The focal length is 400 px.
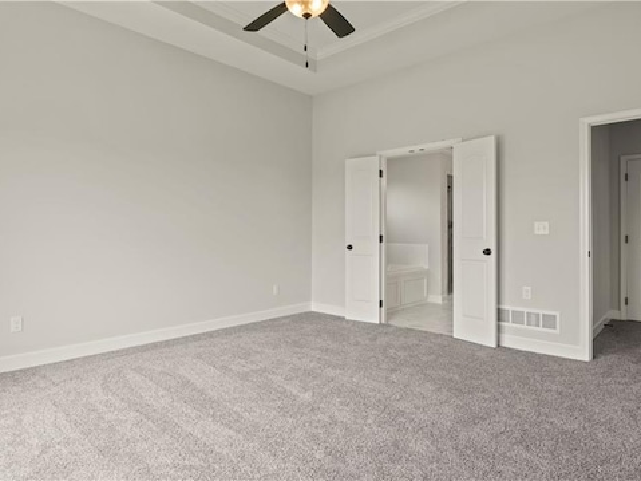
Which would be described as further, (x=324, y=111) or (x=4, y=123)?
(x=324, y=111)

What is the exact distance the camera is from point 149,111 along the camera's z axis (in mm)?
3995

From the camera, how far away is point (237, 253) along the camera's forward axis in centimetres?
488

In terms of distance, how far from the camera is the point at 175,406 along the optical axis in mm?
2549

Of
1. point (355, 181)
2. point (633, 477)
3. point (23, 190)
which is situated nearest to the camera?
point (633, 477)

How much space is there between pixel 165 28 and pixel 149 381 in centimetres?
322

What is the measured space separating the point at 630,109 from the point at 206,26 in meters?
3.79

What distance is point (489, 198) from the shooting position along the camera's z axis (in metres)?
4.20

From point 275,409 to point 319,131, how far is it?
166 inches

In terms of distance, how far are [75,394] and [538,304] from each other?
159 inches

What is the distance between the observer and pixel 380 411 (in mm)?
2577

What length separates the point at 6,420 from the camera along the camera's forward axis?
230 centimetres

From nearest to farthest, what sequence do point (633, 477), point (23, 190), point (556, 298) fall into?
point (633, 477) → point (23, 190) → point (556, 298)

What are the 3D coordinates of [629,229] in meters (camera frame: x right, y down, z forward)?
(3.94, -0.14, 5.51)

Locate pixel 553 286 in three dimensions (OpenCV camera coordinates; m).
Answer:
(2.16, 0.43, 3.96)

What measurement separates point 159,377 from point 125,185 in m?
1.88

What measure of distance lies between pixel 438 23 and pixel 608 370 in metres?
3.43

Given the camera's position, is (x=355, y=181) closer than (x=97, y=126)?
No

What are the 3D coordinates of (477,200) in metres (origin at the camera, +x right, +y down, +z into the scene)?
(1.60, -0.41, 4.30)

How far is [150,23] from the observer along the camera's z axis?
370 centimetres

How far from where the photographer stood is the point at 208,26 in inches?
150

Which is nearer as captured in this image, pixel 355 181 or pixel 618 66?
pixel 618 66

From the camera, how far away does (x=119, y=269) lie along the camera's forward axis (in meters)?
3.78
